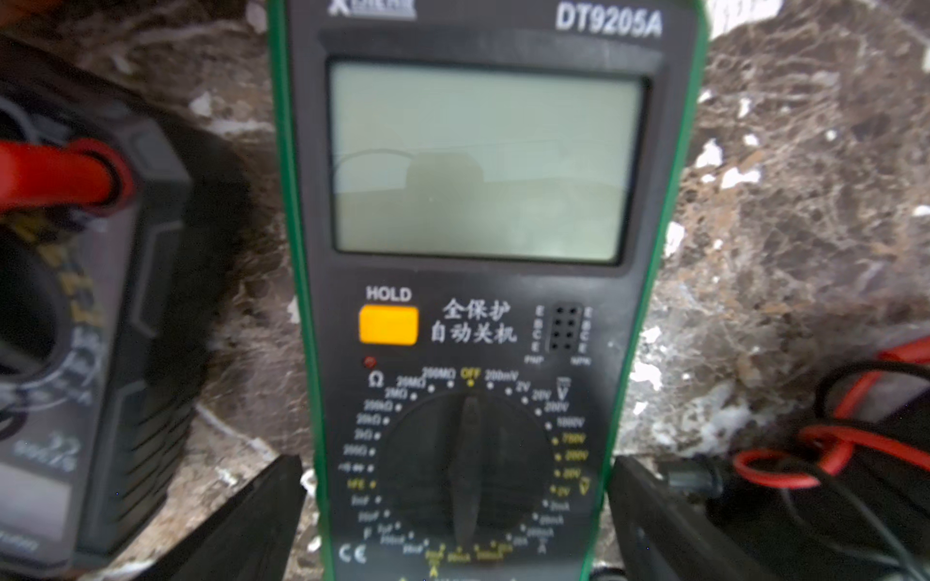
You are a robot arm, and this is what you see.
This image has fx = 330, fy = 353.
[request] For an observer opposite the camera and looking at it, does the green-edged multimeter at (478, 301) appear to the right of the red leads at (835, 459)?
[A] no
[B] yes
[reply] [B]
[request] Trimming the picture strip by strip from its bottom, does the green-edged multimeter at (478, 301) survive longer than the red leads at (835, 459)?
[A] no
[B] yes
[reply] [B]
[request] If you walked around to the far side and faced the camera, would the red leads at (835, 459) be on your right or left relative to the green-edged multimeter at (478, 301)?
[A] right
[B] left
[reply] [B]
